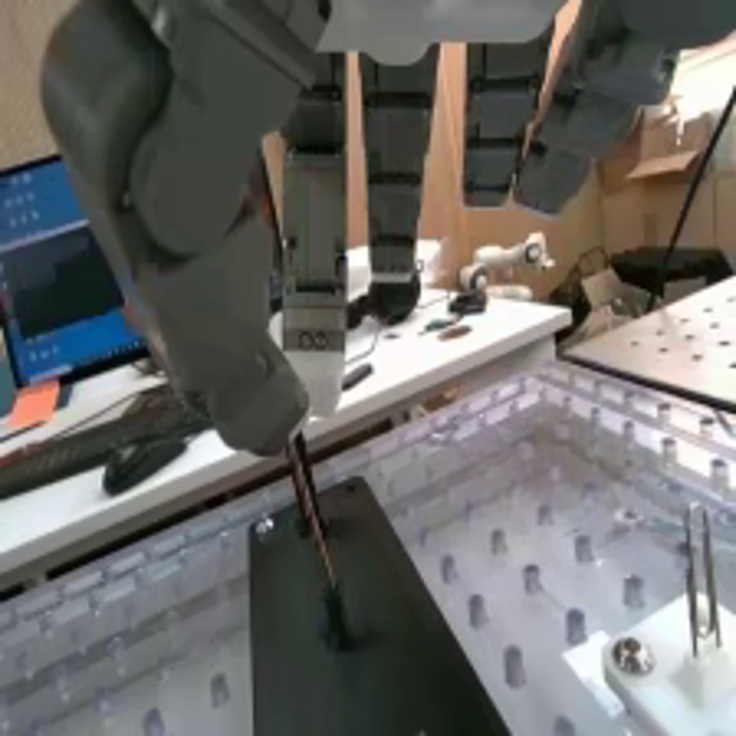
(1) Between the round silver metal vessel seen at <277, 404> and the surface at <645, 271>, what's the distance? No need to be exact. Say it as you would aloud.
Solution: Not found.
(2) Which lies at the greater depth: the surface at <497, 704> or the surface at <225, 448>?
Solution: The surface at <225, 448>.
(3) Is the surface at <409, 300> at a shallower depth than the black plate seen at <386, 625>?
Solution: Nope.
